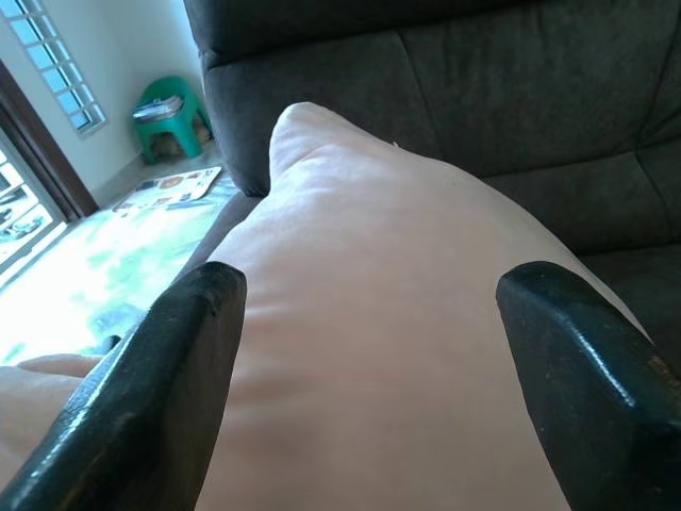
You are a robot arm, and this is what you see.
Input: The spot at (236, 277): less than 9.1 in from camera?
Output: Yes
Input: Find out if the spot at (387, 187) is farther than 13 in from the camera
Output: No
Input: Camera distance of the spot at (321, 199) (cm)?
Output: 24.1
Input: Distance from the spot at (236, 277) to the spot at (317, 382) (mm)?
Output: 55
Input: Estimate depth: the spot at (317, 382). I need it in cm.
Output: 13.4
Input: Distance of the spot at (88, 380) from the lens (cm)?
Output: 6.1
